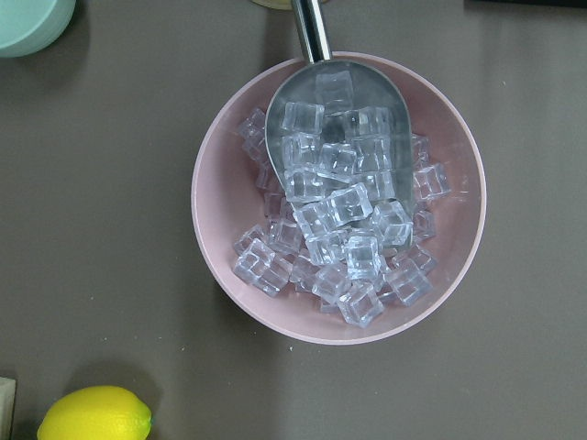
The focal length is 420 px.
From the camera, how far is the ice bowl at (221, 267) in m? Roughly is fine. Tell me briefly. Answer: The distance between the lens and the ice bowl at (221, 267) is 0.30 m.
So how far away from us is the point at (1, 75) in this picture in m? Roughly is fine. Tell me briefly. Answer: In camera coordinates, the point at (1, 75) has a depth of 0.41 m.
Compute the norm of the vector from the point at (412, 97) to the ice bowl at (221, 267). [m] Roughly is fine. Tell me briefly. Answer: As the crow flies, the point at (412, 97) to the ice bowl at (221, 267) is 0.18 m.
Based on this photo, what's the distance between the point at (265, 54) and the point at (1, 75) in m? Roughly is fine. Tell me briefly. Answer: The distance from the point at (265, 54) to the point at (1, 75) is 0.26 m.
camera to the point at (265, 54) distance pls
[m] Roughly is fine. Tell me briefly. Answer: The depth of the point at (265, 54) is 0.39 m.
